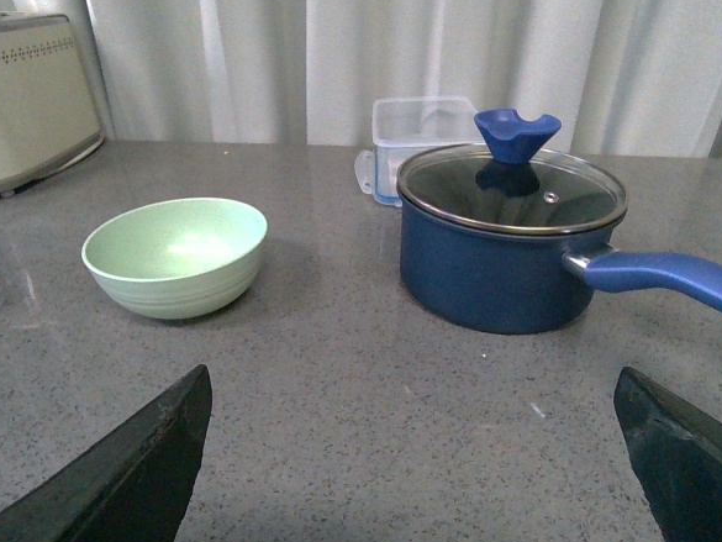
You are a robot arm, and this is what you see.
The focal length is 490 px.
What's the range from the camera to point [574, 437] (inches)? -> 10.9 in
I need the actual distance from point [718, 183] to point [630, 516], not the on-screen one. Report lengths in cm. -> 55.3 cm
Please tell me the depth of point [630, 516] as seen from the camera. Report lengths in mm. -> 237 mm
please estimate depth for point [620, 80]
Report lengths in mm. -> 696 mm
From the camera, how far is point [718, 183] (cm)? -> 61.8 cm
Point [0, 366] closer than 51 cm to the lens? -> yes
